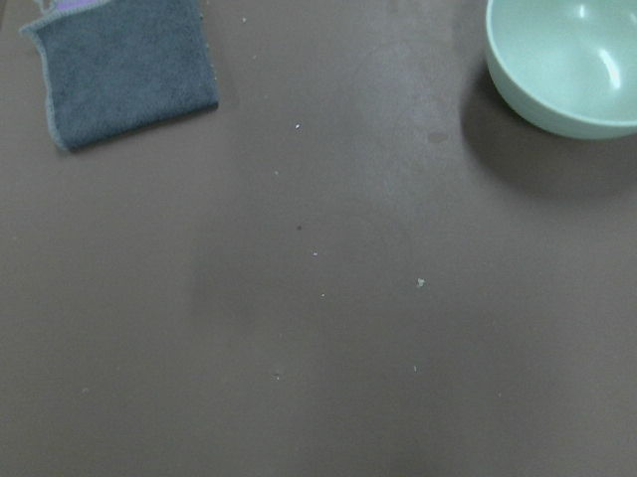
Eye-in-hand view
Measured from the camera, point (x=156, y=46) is 33.9cm away.
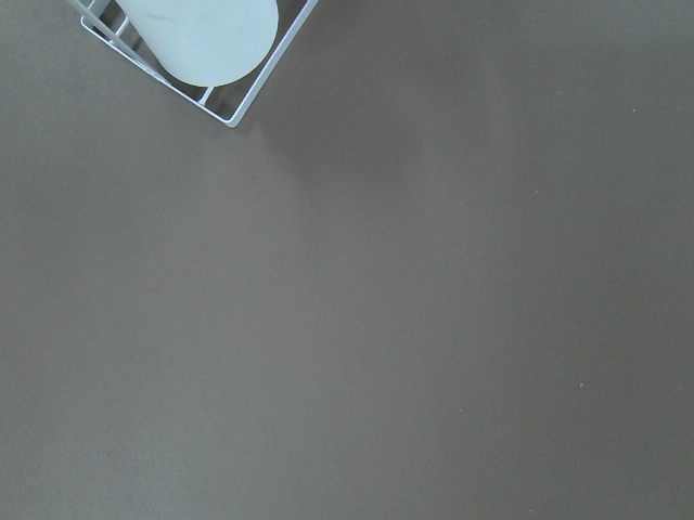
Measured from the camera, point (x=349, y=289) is 37.6cm away.
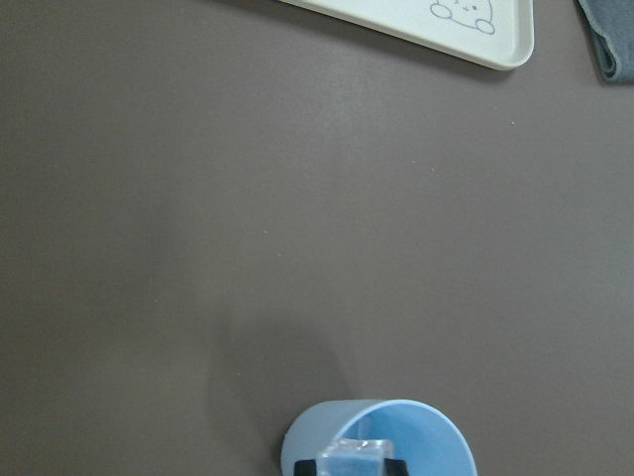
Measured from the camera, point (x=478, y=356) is 30.6cm away.
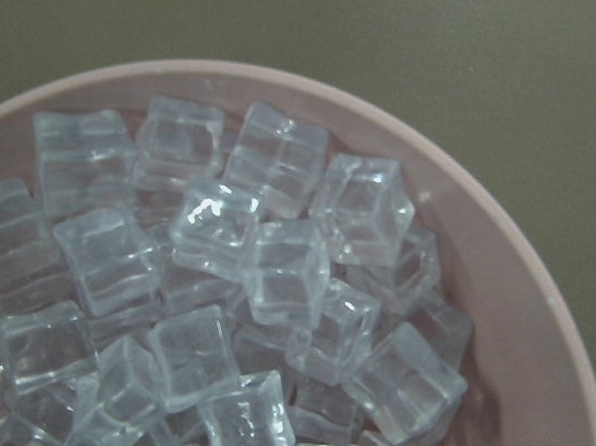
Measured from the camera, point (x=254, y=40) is 23.5cm away.
